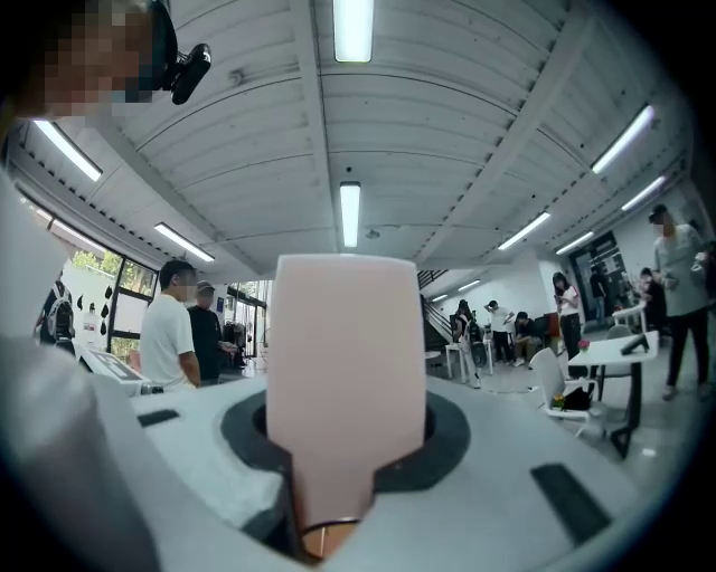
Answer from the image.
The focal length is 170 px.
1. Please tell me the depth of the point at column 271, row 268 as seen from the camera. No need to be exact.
It's about 13ft away.
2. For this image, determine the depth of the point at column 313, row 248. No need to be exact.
10ft from the camera.
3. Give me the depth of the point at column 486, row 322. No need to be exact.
Looks like 14ft.
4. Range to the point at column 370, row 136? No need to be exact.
Depth: 4ft.
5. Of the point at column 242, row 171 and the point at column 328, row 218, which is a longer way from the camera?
The point at column 328, row 218, it's more distant.
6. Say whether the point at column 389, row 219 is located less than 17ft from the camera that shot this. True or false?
True.
